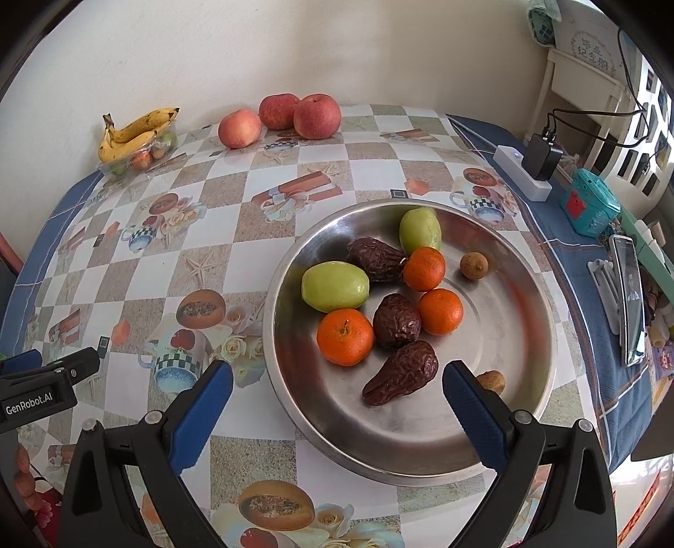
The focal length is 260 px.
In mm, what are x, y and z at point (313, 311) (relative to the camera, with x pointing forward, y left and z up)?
(204, 18, -17)

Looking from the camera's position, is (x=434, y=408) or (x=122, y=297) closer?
(x=434, y=408)

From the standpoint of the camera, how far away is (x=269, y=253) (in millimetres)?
243

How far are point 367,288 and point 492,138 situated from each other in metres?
0.479

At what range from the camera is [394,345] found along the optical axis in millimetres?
172

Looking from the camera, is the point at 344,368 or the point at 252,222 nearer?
the point at 344,368

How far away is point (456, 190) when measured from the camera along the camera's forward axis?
0.923 ft

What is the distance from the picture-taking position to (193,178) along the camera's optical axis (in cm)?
31.7

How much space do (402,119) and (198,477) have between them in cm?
57.8

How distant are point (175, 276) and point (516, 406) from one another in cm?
33.3

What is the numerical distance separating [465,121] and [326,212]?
443mm

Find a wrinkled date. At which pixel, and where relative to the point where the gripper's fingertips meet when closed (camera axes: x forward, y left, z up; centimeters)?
(402, 373), offset (2.5, -4.1, -1.6)

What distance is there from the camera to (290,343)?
0.584 ft

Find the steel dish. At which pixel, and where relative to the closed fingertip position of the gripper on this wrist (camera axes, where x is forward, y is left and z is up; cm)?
[522,321], offset (5.6, -16.5, 0.9)

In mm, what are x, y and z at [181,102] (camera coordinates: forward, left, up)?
(377, 335, 409)

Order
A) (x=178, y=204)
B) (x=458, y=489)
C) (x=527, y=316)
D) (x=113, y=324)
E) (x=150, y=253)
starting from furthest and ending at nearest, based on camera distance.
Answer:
(x=178, y=204) → (x=150, y=253) → (x=113, y=324) → (x=527, y=316) → (x=458, y=489)

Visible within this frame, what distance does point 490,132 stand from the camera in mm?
409

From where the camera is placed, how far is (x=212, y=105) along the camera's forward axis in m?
0.404

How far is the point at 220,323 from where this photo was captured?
206 mm
